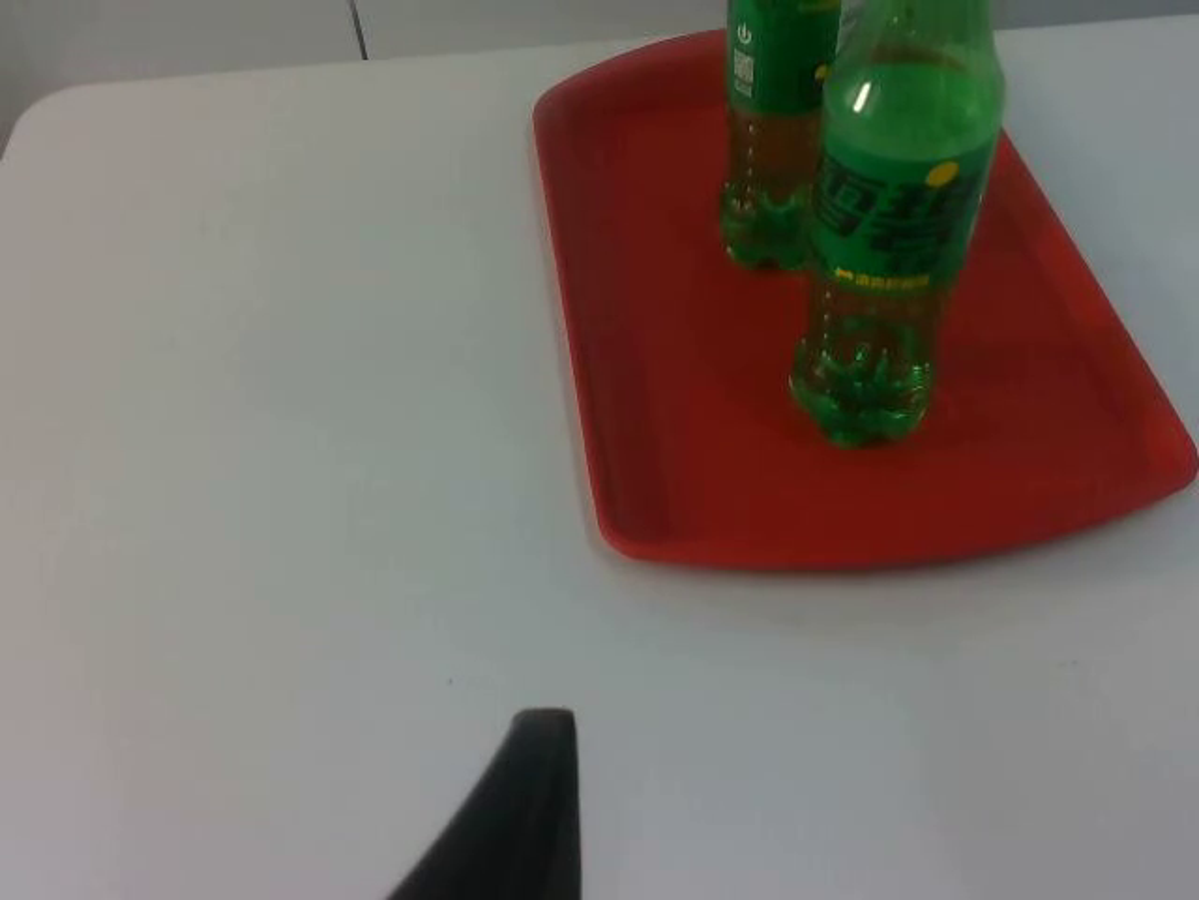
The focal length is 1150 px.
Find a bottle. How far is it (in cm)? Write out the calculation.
Position in the image: (913, 92)
Edges: (811, 210), (973, 230)
Apparent size = sqrt((973 - 811)^2 + (230 - 210)^2) = 163 px
True size: about 5.9 cm
Depth = focal length * true size / apparent size = 1150 * 5.9 / 163 = 41.6 cm
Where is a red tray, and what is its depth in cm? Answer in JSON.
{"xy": [1051, 435], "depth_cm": 51.0}
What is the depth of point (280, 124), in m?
0.688
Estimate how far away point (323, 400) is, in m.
0.541
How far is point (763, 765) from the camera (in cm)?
41.8
